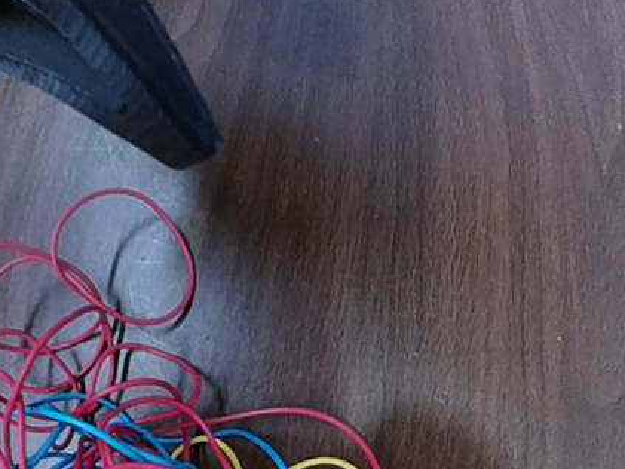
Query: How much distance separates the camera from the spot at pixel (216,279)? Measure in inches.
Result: 6.6
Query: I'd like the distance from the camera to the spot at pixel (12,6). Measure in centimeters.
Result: 7.2
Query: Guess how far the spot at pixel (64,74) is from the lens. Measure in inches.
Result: 2.7
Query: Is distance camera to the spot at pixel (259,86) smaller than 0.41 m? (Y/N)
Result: Y
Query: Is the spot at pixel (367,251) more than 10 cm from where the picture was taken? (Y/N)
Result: Y
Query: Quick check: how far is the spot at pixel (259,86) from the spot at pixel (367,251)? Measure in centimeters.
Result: 7.6
